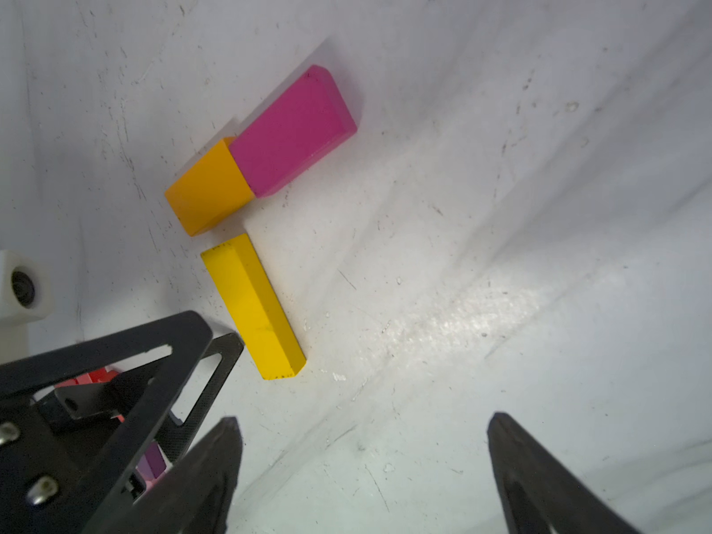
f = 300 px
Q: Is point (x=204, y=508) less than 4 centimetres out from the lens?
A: no
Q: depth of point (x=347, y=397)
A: That's 20.5 centimetres.
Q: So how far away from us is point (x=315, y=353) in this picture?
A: The camera is 20.2 centimetres from point (x=315, y=353).
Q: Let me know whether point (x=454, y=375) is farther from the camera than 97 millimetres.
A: yes
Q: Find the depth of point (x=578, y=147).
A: Roughly 11.1 centimetres from the viewpoint.
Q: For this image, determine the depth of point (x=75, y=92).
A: I'd say 20.2 centimetres.
